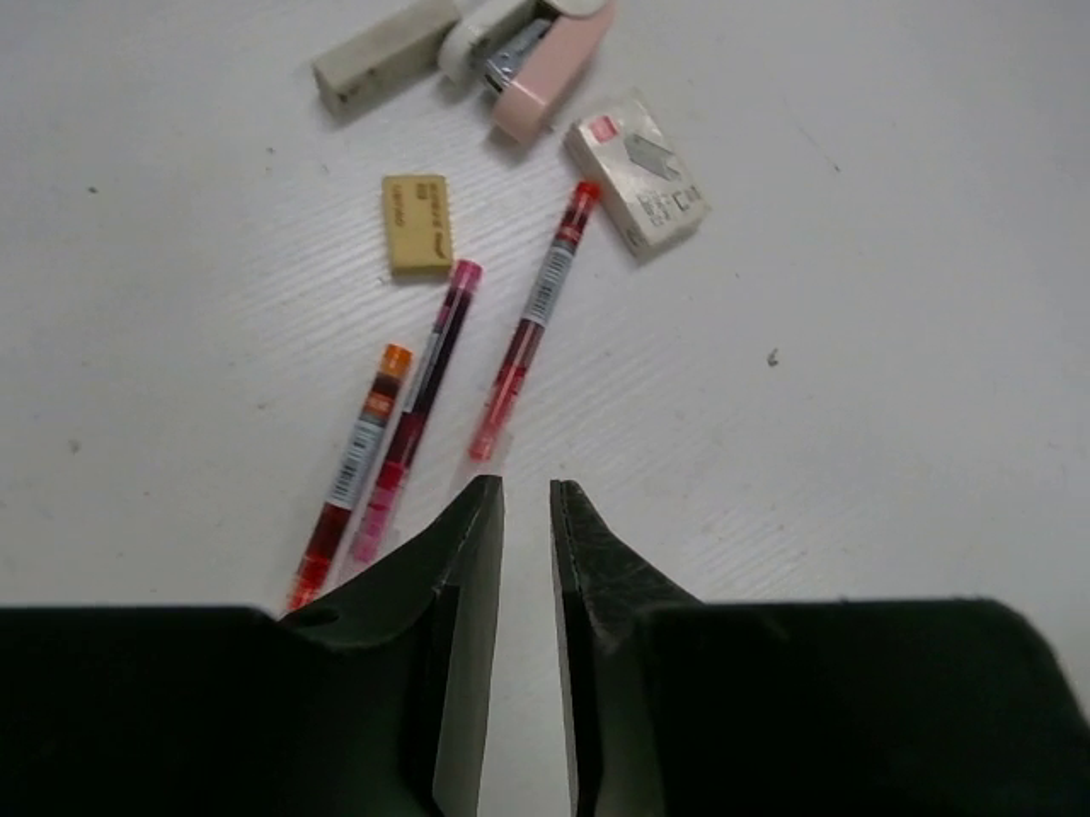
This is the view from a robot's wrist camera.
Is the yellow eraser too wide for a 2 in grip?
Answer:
nope
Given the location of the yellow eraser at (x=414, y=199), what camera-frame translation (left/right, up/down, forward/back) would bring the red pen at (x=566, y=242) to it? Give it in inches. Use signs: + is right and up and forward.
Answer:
-2.1, 0.4, -0.6
